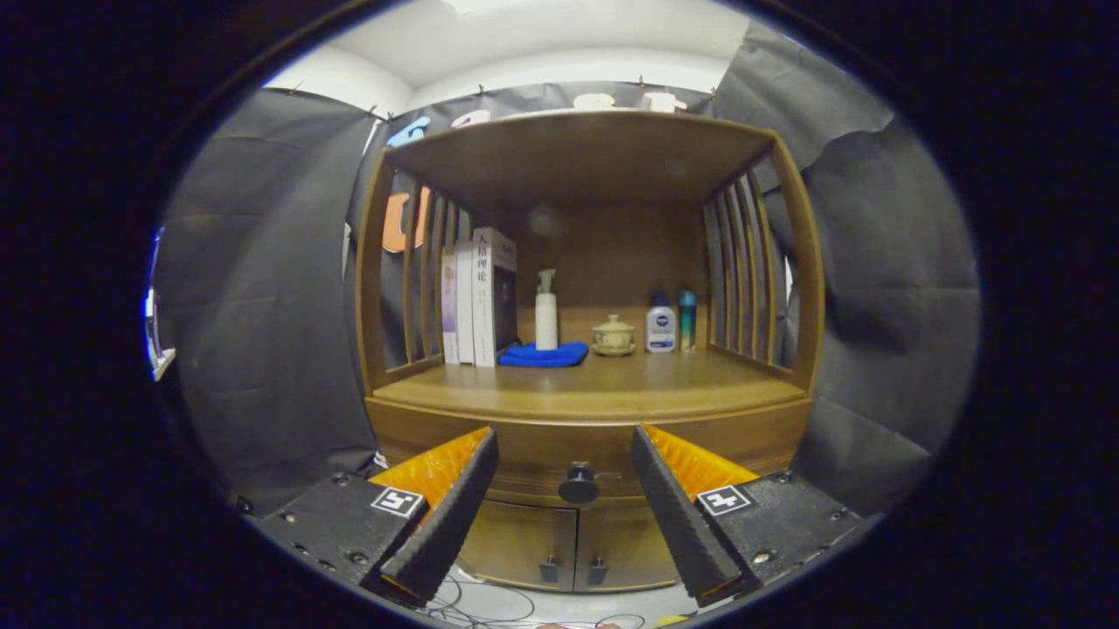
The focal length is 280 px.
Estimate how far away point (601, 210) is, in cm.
60.3
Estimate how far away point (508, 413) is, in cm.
25.2
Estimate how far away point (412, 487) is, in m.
0.08
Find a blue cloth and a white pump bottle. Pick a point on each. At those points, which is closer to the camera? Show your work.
Blue cloth: at (522, 355), depth ≈ 47.5 cm
White pump bottle: at (545, 298), depth ≈ 55.5 cm
Comparison: 47.5 < 55.5
Answer: blue cloth
